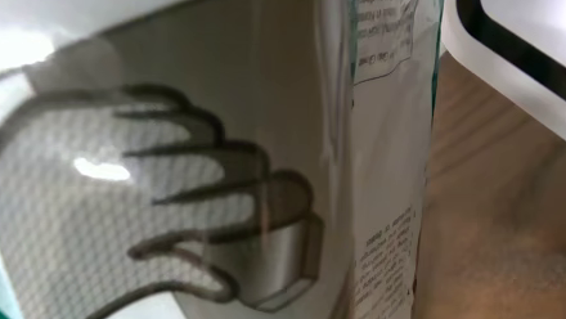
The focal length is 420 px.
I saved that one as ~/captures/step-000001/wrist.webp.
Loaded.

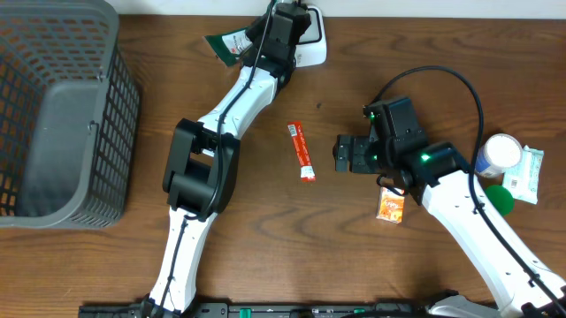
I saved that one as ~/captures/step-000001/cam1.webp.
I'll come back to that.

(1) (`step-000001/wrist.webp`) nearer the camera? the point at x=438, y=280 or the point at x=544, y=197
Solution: point at x=544, y=197
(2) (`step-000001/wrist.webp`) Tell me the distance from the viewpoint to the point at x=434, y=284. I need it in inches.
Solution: 8.1
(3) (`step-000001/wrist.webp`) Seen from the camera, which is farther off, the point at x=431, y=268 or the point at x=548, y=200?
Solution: point at x=431, y=268
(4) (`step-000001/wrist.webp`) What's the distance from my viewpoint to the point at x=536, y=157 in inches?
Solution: 7.0
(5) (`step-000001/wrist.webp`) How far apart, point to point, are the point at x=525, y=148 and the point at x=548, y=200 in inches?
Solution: 1.0
